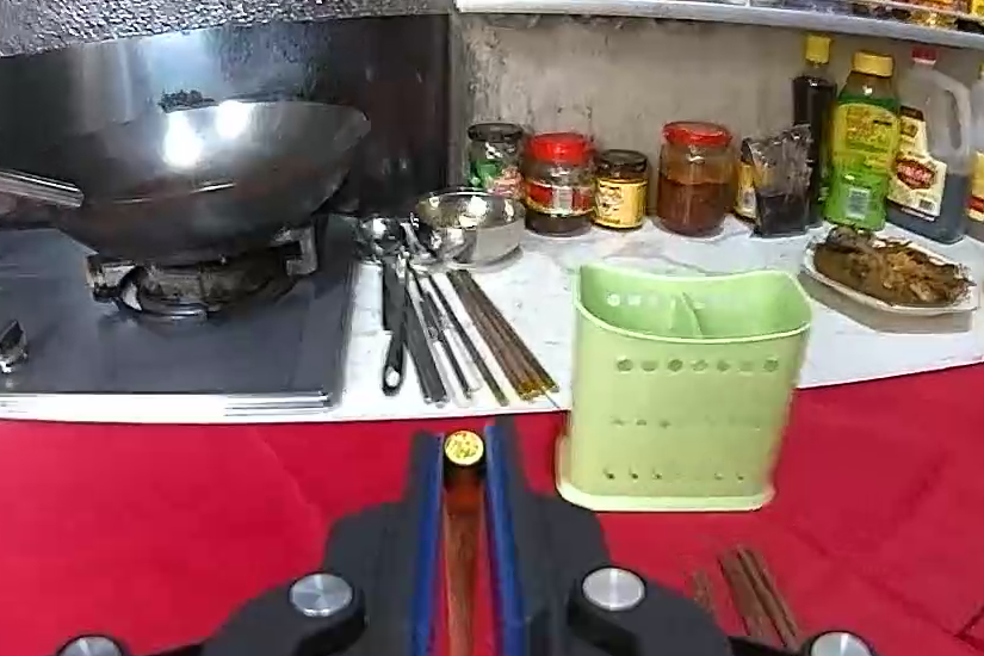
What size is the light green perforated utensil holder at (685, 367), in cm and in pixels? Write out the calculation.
True size ≈ 15.1 cm
Opposite edges: (669, 509), (697, 276)
Apparent size = √((697 - 669)² + (509 - 276)²) = 235 px
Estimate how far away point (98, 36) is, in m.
0.812
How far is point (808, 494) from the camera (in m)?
0.440
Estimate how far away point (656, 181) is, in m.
0.927
